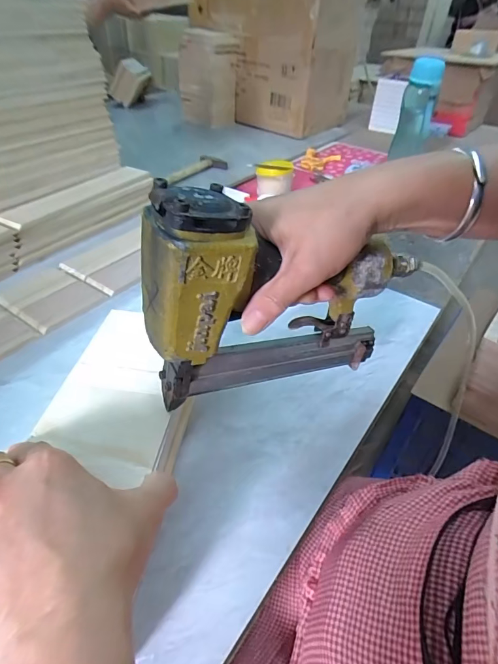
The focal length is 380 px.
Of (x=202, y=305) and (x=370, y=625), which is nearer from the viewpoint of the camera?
(x=202, y=305)

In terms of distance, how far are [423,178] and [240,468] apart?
10.59 inches

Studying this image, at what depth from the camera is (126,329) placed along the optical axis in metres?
0.378

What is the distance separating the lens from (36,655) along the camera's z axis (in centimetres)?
14.5

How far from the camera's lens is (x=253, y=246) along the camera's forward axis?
0.223 metres

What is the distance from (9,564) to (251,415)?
243mm

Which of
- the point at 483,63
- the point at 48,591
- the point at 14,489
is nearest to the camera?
the point at 48,591

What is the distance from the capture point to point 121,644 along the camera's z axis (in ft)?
0.496

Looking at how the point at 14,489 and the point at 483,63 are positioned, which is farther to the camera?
the point at 483,63

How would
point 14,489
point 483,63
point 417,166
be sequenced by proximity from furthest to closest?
point 483,63
point 417,166
point 14,489

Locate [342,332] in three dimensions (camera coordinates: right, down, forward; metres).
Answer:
(0.086, 0.001, 0.353)

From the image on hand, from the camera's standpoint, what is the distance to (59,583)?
0.163m

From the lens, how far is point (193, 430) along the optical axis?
37.5 cm

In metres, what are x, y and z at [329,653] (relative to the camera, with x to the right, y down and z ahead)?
(0.056, 0.225, 0.268)

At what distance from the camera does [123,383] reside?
0.332m

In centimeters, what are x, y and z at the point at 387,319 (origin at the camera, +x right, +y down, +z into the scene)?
(18.4, -1.6, 51.0)

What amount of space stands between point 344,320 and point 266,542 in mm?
192

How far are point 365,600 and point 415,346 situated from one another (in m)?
0.292

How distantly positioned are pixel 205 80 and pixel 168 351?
1.154m

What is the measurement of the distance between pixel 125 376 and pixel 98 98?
0.535 metres

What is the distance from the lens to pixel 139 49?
171.2cm

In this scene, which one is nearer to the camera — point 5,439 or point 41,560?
point 41,560

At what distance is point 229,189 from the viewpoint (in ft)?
2.663
